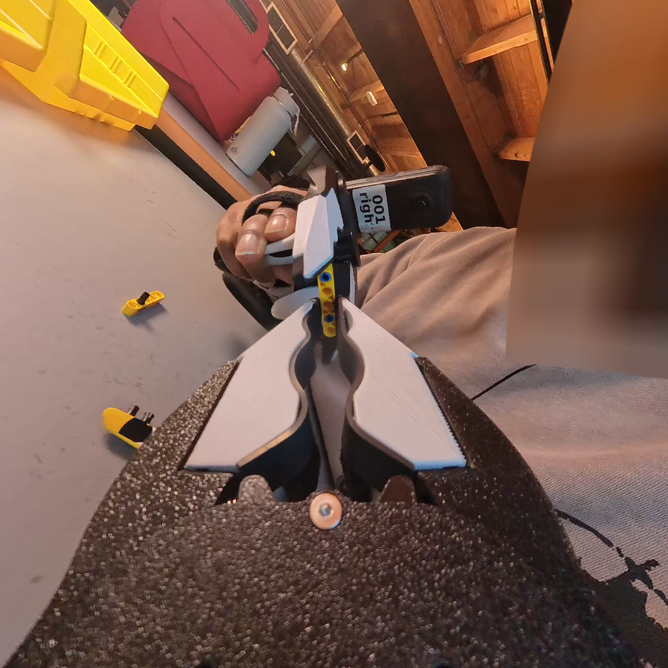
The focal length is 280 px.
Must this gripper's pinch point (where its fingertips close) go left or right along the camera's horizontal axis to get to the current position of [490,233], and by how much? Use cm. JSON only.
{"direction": "right", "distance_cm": 19.6}

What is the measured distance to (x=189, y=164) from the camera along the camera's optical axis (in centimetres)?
57.1

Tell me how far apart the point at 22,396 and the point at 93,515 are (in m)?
0.061

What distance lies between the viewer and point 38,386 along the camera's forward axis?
0.418 feet

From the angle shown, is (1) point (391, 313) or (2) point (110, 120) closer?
(1) point (391, 313)

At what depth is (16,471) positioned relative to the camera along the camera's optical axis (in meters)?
0.104

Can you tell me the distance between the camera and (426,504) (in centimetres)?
6.1

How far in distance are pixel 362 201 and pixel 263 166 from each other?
522.9 cm

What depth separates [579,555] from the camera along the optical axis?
0.510 ft

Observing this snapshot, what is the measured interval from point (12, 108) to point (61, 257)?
21.2cm

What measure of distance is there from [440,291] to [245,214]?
22.4cm

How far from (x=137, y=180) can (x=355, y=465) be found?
46.0 centimetres

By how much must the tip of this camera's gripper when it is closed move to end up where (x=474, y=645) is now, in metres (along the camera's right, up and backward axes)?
(0.019, -0.057, 0.115)

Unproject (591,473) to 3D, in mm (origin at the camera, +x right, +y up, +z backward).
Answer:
(156, -84, -169)

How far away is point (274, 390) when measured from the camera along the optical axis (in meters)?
0.083

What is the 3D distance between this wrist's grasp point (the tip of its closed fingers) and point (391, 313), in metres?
0.196

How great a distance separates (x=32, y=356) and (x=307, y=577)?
0.552 ft

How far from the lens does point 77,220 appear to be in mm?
225

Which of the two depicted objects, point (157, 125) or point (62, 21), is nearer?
point (62, 21)

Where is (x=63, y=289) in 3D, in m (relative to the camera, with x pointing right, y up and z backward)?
(-0.165, 0.027, -0.172)

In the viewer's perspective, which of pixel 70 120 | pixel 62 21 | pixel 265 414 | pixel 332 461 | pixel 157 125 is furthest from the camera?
pixel 157 125

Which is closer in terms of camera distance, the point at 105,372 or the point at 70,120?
the point at 105,372

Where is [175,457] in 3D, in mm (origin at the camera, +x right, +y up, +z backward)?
(-37, -29, -65)

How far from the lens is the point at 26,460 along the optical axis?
108 millimetres

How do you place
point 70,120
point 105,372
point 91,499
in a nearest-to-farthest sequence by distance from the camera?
point 91,499 → point 105,372 → point 70,120

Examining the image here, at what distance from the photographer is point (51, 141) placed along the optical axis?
0.906ft

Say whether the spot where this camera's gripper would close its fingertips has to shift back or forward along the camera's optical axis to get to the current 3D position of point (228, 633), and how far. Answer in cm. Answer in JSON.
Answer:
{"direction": "back", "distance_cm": 11.4}
